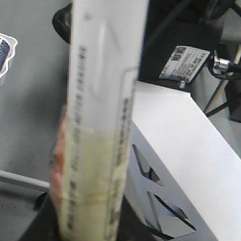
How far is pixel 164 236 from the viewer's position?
19.23 inches

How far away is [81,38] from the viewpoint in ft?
0.205

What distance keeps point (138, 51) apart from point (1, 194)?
1.121 meters

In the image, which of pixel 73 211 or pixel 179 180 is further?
pixel 179 180

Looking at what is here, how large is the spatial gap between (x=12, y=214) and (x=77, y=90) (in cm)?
109.8

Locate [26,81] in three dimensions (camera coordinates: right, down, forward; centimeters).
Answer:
(-38.2, -15.9, 142.2)

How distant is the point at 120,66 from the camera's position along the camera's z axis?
64mm

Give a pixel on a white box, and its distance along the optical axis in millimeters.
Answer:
(217, 196), 432 millimeters

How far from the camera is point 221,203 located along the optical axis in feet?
1.420

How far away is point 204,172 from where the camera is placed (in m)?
0.432

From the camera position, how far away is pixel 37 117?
1.334 meters

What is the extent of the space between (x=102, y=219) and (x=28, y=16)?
68.20 inches

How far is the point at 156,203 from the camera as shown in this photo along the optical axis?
47.1 centimetres

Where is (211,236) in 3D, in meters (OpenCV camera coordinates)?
(0.104, 0.134, 0.428)

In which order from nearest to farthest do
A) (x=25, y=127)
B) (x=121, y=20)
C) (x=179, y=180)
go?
1. (x=121, y=20)
2. (x=179, y=180)
3. (x=25, y=127)

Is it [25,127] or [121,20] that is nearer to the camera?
[121,20]

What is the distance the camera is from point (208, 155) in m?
0.438
